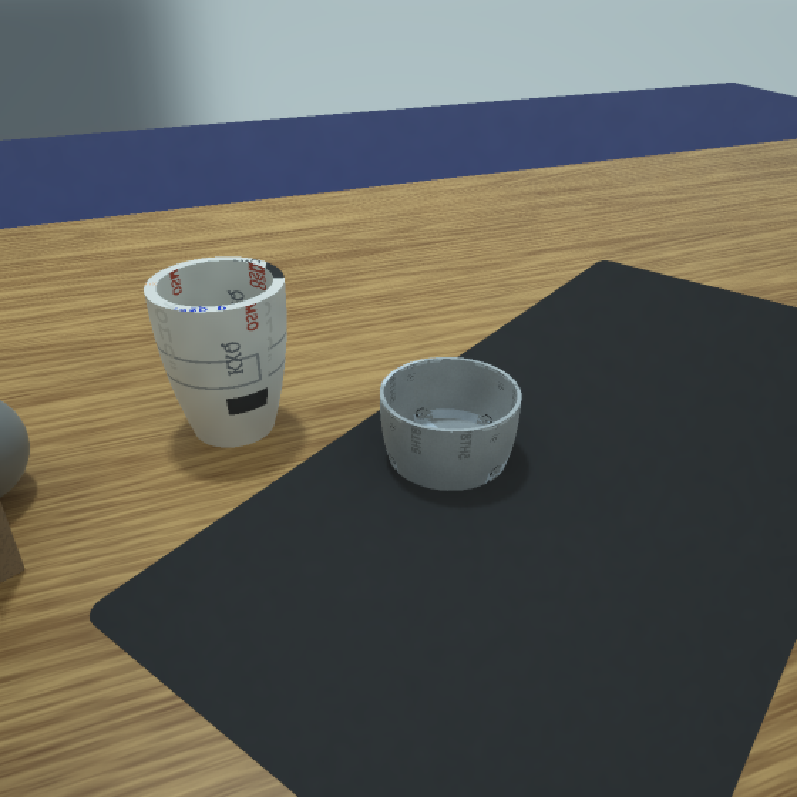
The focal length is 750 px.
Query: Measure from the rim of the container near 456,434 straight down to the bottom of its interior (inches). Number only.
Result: 1.2
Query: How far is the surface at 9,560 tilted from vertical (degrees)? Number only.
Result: 0
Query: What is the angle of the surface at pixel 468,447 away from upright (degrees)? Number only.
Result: 2
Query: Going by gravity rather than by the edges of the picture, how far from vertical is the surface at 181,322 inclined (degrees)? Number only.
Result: 1
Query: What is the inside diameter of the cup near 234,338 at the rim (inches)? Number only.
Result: 2.0
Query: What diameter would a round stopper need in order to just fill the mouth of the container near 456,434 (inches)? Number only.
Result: 2.3
